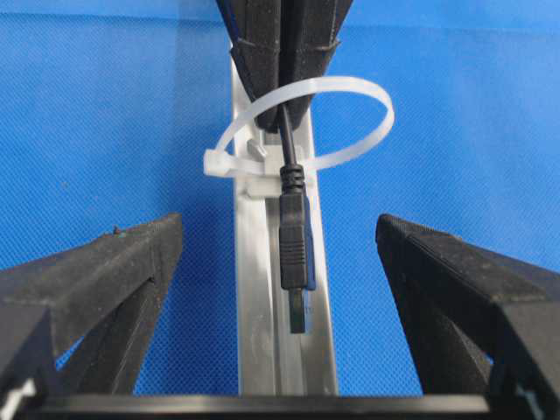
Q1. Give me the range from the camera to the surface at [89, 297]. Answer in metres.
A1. I'd estimate 0.094 m.

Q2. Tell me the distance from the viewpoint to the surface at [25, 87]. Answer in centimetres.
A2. 23.2 cm from the camera.

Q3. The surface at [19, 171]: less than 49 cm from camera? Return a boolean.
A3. true

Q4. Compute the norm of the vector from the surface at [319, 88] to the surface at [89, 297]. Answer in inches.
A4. Roughly 3.3 in.

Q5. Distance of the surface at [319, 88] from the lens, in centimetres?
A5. 14.6 cm from the camera.

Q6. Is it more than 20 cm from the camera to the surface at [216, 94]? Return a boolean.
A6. true

